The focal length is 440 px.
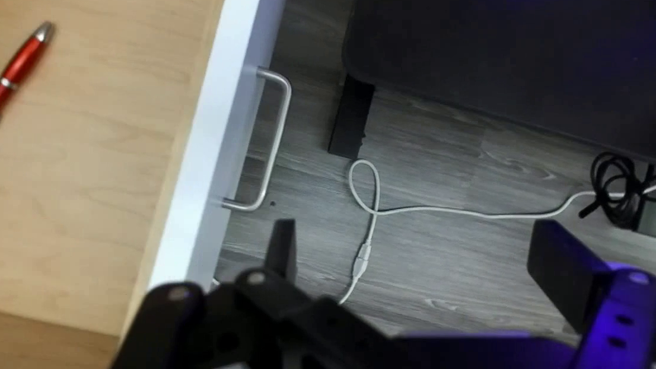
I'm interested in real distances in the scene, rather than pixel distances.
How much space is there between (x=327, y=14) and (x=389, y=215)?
50.3 centimetres

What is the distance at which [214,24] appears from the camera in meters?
0.258

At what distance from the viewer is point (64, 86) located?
32.8 centimetres

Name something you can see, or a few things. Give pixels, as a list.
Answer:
- white cable (439,210)

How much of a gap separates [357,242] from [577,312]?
936mm

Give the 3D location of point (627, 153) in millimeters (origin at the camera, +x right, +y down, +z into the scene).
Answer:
(239, -24, 347)

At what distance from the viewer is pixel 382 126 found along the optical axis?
105.4cm

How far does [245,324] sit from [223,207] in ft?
0.696

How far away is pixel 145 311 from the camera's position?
0.100 meters

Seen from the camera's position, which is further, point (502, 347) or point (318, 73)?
point (318, 73)

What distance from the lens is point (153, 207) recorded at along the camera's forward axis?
0.337m

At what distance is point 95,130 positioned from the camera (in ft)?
1.087

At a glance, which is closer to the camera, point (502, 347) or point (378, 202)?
point (502, 347)

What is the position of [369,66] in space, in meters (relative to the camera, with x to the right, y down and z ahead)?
(0.031, -0.087, 0.320)

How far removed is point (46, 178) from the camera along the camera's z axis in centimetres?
32.9

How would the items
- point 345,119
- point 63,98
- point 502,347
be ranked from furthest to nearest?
point 345,119
point 63,98
point 502,347

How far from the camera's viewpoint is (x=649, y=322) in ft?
0.295

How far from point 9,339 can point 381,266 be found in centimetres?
85.4
